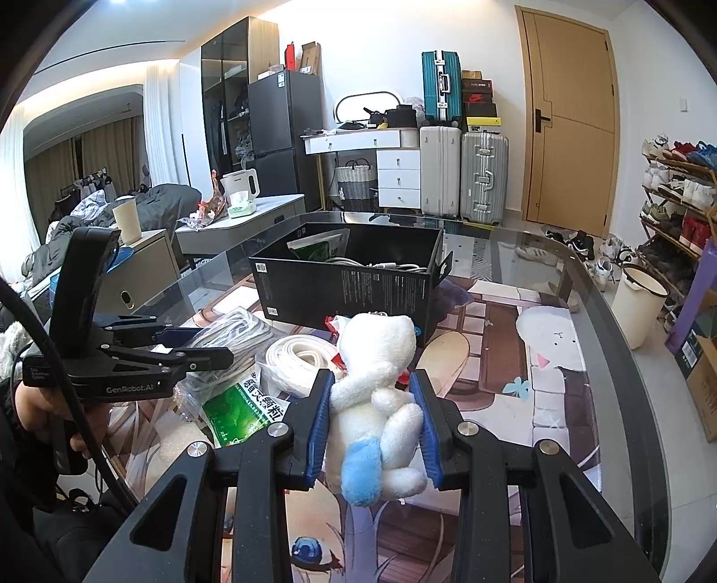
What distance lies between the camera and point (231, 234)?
1063 mm

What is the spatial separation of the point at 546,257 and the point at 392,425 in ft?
1.622

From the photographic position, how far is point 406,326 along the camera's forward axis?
0.440 ft

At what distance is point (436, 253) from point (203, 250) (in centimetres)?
133.5

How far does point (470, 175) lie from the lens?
172.0 cm

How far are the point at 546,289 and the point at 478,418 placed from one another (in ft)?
0.805

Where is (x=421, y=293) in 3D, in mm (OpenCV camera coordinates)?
(39, -14, 214)

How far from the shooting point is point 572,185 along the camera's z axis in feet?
5.819

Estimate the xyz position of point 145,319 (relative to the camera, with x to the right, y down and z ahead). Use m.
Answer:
(-0.215, 0.008, 0.195)

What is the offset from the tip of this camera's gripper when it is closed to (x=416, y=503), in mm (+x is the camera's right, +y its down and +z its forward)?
(25, 76, 1)

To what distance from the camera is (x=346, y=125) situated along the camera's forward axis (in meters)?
1.866

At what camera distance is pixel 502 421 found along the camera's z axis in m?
0.173

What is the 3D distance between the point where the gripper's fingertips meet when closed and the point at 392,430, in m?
0.042

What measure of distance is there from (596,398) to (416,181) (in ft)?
6.765

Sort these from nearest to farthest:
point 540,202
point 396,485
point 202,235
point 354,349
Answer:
point 396,485 < point 354,349 < point 202,235 < point 540,202

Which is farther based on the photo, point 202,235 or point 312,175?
point 312,175

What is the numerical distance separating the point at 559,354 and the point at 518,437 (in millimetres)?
112

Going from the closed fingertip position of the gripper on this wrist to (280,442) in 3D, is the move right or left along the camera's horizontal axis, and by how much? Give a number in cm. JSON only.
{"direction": "left", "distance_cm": 2.8}

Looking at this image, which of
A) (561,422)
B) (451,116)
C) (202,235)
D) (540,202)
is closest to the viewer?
(561,422)

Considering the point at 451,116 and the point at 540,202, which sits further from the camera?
the point at 540,202

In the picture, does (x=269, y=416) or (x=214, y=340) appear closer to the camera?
(x=269, y=416)

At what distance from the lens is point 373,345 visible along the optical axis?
0.124 meters

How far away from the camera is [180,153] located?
2.420 m

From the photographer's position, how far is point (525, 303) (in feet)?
0.975

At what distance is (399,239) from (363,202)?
82.03 inches

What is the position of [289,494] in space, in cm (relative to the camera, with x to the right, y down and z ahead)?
(-5.1, 11.3, 13.6)

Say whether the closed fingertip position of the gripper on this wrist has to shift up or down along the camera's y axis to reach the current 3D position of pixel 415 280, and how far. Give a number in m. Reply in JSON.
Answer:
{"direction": "up", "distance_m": 0.060}
